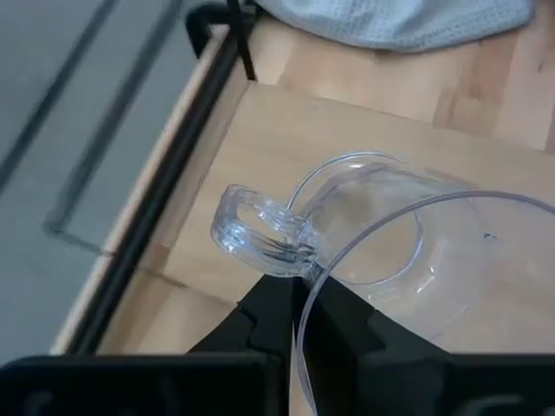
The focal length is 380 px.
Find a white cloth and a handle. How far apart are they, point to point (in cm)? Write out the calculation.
White cloth: pixel (399, 24), depth ~ 37.6 cm
Handle: pixel (283, 258), depth ~ 10.5 cm
Gap in the image plane ~ 24.3 cm
Depth gap = 37.6 - 10.5 = 27.1 cm
Total distance = sqrt(gap in the image plane**2 + depth gap**2) = sqrt(24.3**2 + 27.1**2) = 36.4 cm
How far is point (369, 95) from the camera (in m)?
0.382
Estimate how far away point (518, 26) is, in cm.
37.5
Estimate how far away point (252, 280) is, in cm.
29.4
